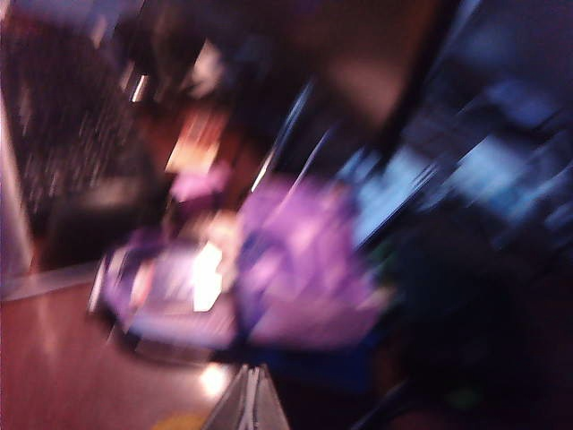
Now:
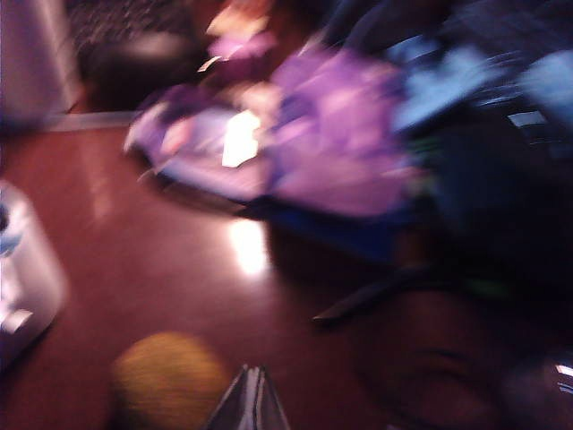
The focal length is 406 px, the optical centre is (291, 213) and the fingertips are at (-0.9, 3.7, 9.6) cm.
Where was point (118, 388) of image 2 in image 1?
out of view
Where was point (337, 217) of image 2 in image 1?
[313, 351]
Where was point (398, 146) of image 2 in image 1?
[361, 265]
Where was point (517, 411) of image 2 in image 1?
out of view
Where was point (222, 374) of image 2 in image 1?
out of view
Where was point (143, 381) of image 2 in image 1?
out of view
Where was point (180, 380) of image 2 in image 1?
out of view
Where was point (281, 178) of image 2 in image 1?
[259, 321]
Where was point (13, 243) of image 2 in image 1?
out of view
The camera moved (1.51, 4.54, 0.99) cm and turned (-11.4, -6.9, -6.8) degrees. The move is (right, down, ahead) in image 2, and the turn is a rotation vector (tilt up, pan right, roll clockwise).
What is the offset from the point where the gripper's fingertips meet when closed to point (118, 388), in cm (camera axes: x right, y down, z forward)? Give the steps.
In image 1: out of view, so can't triangulate
Estimated depth: about 21.3 cm
Right of the camera = (x - centre x) * depth / focal length = (118 - 291) * 21.3 / 406 = -9.1 cm
Down from the camera = (y - centre y) * depth / focal length = (388 - 213) * 21.3 / 406 = 9.2 cm
Offset = (right, down, depth) - fingertips = (-9.1, 9.2, 21.3) - (-0.9, 3.7, 9.6) = (-8.2, 5.5, 11.7) cm
Would the fingertips close on that exact spot? no
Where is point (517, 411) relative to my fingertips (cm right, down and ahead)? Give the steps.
In image 1: out of view, so can't triangulate
Estimated depth: about 28.0 cm
Right of the camera = (x - centre x) * depth / focal length = (517 - 291) * 28.0 / 406 = 15.6 cm
Down from the camera = (y - centre y) * depth / focal length = (411 - 213) * 28.0 / 406 = 13.7 cm
Offset = (right, down, depth) - fingertips = (15.6, 13.7, 28.0) - (-0.9, 3.7, 9.6) = (16.5, 10.0, 18.4) cm
Would the fingertips close on that exact spot? no
